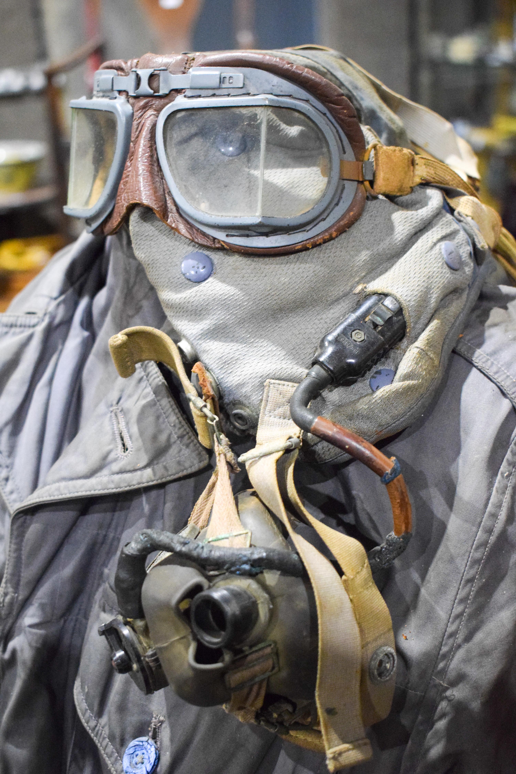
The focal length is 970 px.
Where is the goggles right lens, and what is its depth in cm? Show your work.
Location: (247, 160)
Opposite edges: (165, 148), (327, 171)
Apparent span = √((327 - 165)² + (171 - 148)²) = 164 px
Physical span ≈ 9.2 cm
Depth = focal length × physical span / apparent span = 970 × 9.2 / 164 = 54.4 cm
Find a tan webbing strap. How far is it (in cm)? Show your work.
Location: (327, 602)
Opposite edges: (265, 382), (355, 763)
Apparent span = √((355 - 265)² + (763 - 382)²) = 391 px
Physical span ≈ 18.9 cm
Depth = focal length × physical span / apparent span = 970 × 18.9 / 391 = 46.9 cm
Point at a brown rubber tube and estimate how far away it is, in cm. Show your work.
Location: (374, 464)
Opposite edges: (322, 416), (411, 531)
Apparent span = √((411 - 322)² + (531 - 416)²) = 145 px
Physical span ≈ 7.1 cm
Depth = focal length × physical span / apparent span = 970 × 7.1 / 145 = 47.5 cm
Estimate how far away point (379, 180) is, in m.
0.548
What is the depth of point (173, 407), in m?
0.573
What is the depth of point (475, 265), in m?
0.562
